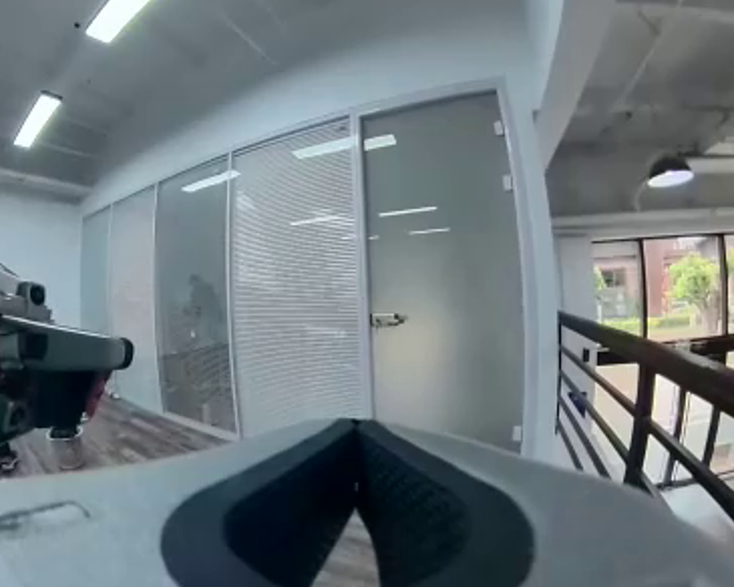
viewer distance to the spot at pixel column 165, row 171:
243 centimeters
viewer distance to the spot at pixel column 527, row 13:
116 centimeters
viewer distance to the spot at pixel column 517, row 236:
144 centimeters
